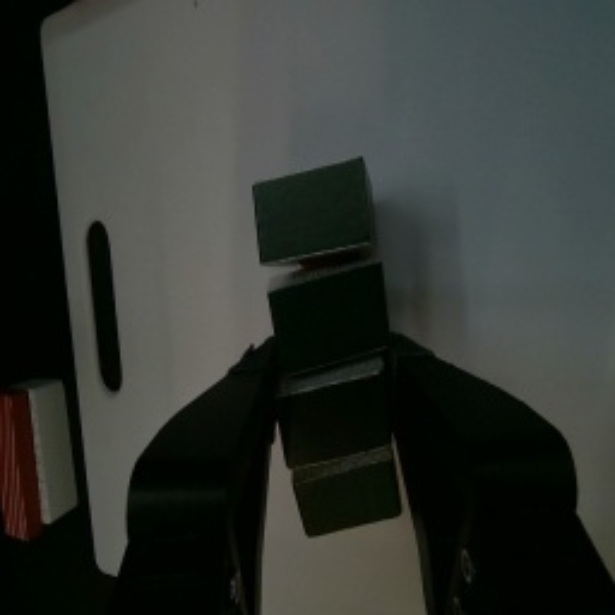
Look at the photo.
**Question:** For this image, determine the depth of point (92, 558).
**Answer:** 250 mm

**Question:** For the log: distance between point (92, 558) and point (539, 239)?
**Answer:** 294 mm

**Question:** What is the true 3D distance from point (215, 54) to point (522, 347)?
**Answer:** 169 mm

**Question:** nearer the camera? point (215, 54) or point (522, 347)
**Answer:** point (522, 347)

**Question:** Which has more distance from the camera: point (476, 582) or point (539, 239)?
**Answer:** point (539, 239)

